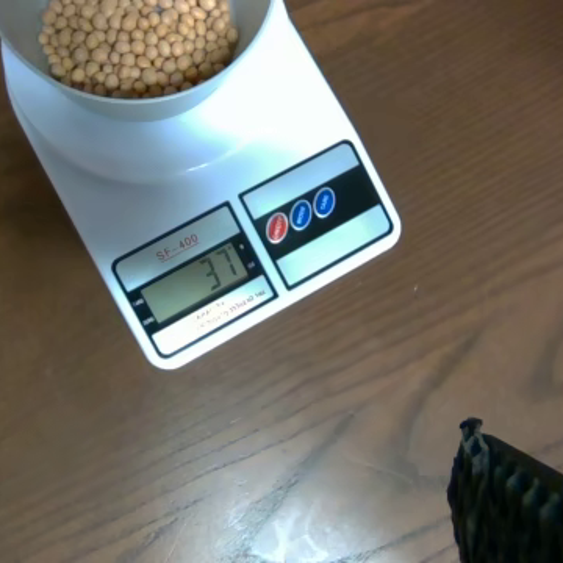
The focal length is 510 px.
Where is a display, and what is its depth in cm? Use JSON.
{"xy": [216, 271], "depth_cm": 25.7}
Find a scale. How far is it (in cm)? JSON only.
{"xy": [227, 202], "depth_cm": 25.9}
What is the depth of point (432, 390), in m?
0.277
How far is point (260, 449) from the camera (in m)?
0.266
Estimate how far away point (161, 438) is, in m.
0.263
